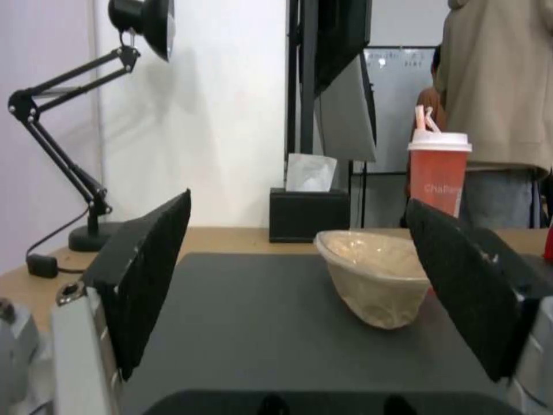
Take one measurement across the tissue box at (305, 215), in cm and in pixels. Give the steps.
Real size ≈ 19.4 cm
Endpoints: (270, 215), (350, 216)
Size in pixels = √((350 - 270)² + (216 - 215)²) = 80 px
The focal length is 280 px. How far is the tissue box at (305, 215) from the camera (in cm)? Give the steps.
Depth = focal length × real size / size in pixels = 280 × 19.4 / 80 = 67.9 cm
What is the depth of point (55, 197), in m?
0.787
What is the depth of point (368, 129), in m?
1.705
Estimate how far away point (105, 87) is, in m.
0.793
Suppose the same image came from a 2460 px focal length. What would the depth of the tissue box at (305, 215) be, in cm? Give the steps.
Depth = focal length × real size / size in pixels = 2460 × 19.4 / 80 = 596.5 cm
